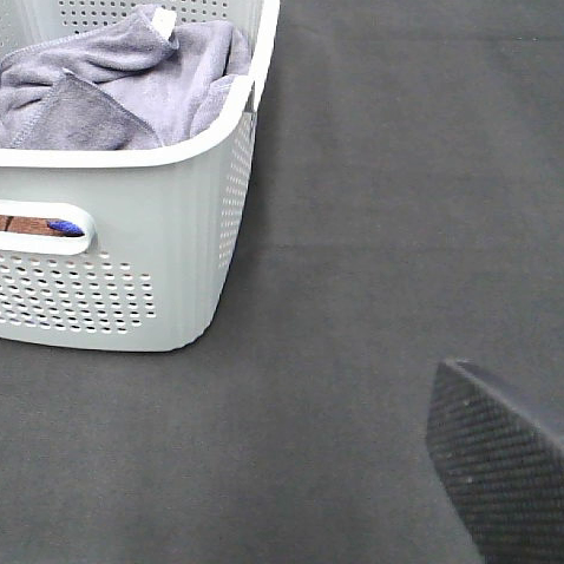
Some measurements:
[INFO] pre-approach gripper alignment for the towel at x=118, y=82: Left 0.063 m and up 0.033 m
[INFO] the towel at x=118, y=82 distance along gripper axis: 0.425 m
